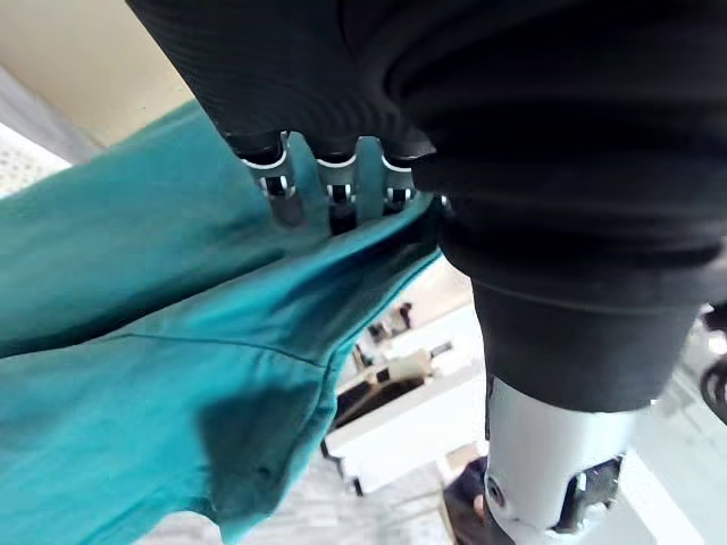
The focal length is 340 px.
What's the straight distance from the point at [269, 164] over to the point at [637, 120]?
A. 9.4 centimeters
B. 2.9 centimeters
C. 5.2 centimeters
A
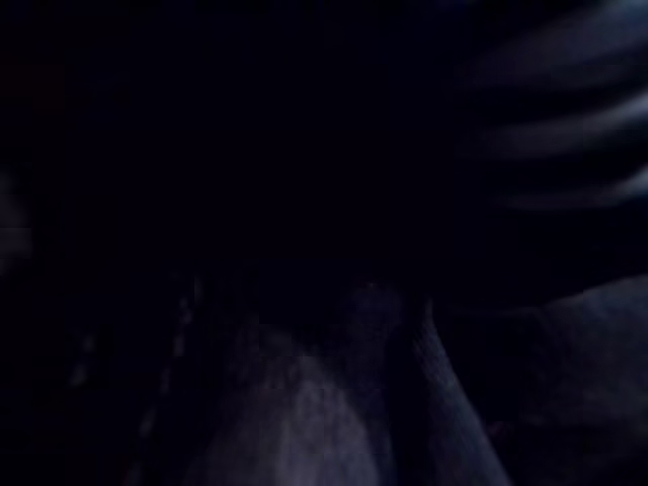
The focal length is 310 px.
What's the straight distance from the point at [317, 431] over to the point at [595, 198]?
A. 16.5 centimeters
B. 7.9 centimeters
B
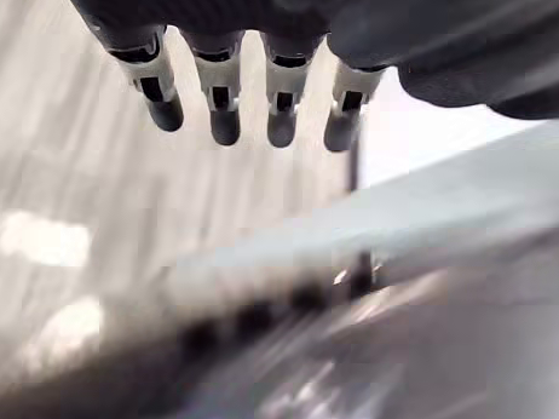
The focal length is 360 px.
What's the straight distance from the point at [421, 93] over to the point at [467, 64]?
1.6 centimeters
